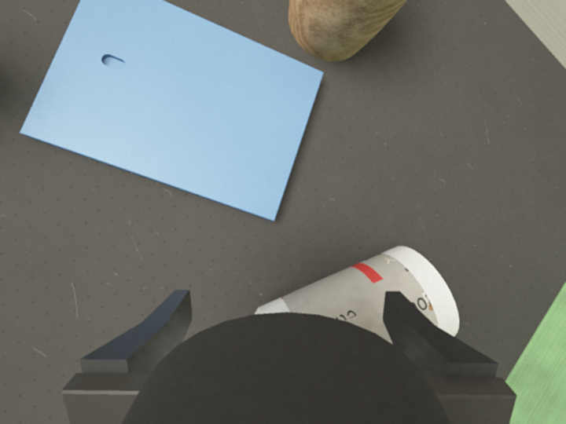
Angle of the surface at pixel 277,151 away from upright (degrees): 90 degrees
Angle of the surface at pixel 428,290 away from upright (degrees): 68 degrees
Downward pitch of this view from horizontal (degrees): 78 degrees
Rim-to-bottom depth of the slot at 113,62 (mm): 4 millimetres
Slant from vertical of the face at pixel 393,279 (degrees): 45 degrees
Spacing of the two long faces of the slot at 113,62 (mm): 8 millimetres
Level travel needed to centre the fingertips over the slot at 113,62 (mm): 175 millimetres
